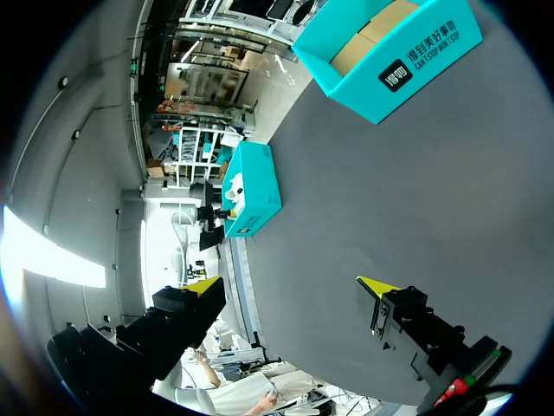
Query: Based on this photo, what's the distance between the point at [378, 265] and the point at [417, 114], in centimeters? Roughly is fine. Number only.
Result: 30
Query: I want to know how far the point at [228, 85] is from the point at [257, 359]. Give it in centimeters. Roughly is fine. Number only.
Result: 625
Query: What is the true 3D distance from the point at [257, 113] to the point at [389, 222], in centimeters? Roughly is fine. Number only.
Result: 350
